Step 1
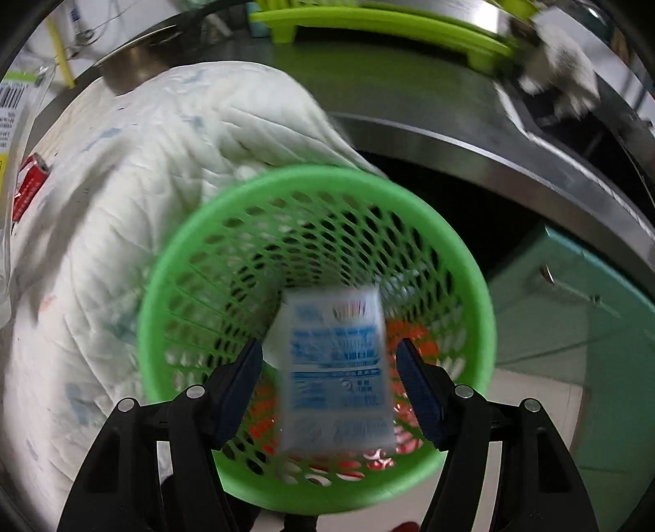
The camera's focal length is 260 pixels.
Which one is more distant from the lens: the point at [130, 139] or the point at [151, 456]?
the point at [130, 139]

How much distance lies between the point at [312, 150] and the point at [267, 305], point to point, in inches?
9.1 inches

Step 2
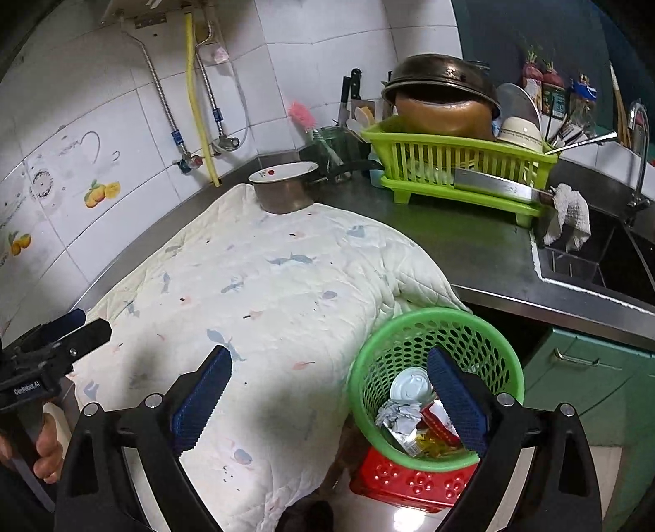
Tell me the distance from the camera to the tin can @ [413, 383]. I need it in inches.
18.3 inches

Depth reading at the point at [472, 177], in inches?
16.1 inches

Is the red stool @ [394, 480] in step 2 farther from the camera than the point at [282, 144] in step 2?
nope

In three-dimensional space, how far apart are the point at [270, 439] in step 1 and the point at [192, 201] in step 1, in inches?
9.1 inches

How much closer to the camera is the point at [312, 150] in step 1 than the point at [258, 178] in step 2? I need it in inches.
18.0 inches

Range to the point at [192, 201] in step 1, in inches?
7.7 inches

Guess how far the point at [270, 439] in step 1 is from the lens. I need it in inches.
7.7 inches

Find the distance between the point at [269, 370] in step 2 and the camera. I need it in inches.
12.1 inches

